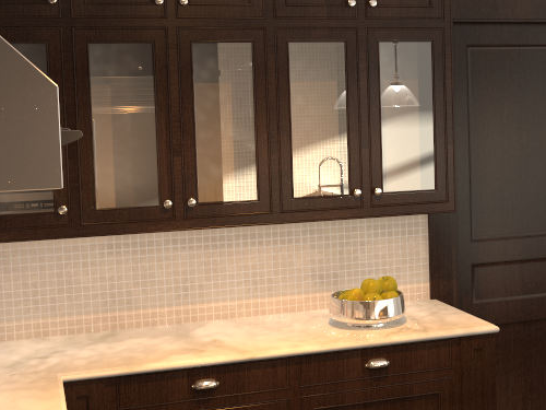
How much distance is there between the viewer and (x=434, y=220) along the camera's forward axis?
4379 mm

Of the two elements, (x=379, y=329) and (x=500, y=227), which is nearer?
(x=379, y=329)

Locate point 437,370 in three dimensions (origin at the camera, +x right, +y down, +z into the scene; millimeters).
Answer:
(652, 654, 3805)

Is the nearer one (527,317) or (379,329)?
(379,329)

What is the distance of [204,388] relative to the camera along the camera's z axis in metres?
3.55

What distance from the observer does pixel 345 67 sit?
3.93m

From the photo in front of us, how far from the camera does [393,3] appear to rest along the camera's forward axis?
156 inches

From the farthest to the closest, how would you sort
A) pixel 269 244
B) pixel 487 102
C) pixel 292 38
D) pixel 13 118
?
pixel 487 102 > pixel 269 244 > pixel 292 38 > pixel 13 118

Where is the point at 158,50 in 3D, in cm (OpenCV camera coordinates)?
(-43, -59, 374)

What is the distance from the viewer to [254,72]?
384 cm

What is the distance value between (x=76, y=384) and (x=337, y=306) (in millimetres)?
1056

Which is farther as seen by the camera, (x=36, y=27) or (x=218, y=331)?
(x=218, y=331)

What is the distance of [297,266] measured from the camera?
4260 millimetres

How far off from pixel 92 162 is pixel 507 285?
211 centimetres

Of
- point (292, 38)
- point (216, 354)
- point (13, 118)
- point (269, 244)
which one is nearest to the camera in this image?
point (13, 118)

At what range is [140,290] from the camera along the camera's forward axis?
4.10 metres

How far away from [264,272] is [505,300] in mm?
1238

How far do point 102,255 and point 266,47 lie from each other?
3.58ft

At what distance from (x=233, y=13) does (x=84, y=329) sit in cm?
142

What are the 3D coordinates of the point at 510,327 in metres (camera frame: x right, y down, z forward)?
(1.16, 0.60, 4.65)

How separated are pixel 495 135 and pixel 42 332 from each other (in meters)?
2.23

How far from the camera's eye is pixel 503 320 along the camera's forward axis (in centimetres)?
462

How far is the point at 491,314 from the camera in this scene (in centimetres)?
460
